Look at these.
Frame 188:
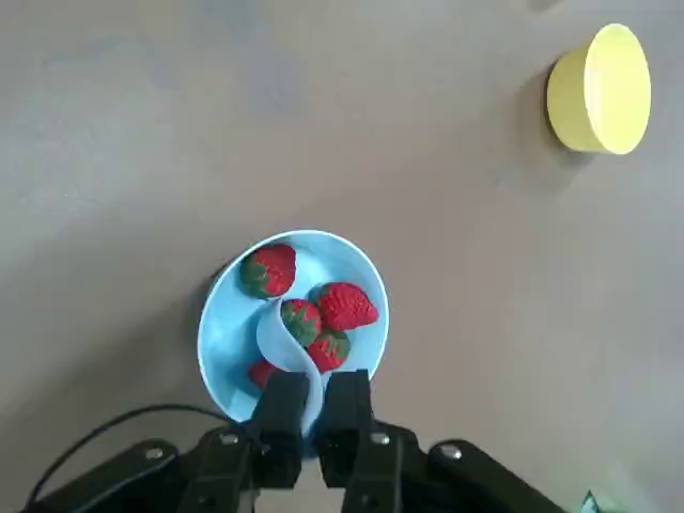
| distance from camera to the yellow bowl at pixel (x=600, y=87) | 43.3 centimetres |
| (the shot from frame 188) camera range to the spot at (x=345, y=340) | 27.0 centimetres |
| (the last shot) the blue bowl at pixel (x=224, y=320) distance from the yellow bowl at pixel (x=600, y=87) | 44.7 centimetres |
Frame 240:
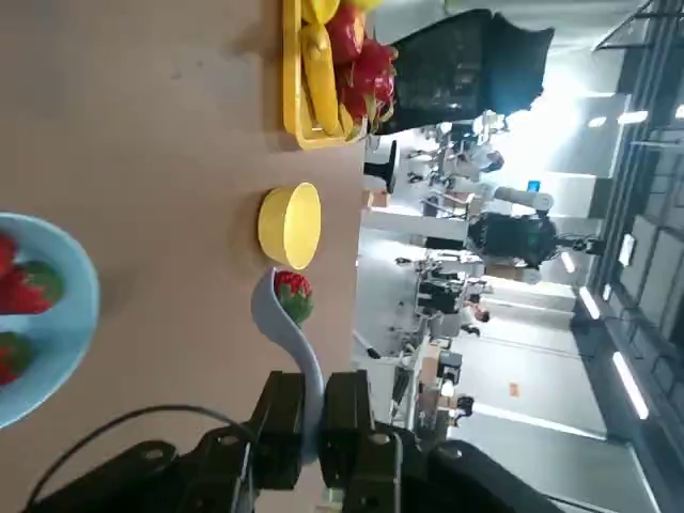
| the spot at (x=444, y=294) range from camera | 605.9 centimetres |
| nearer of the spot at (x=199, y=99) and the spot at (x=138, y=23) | The spot at (x=138, y=23) |
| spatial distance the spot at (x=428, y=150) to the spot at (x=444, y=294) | 207.0 centimetres |
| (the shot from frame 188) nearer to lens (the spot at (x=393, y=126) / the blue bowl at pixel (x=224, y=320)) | The blue bowl at pixel (x=224, y=320) |
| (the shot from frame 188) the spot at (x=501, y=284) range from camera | 39.3 centimetres |
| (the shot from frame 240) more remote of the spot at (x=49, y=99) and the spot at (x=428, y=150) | The spot at (x=428, y=150) |
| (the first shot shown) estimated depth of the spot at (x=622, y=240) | 50.1 centimetres |
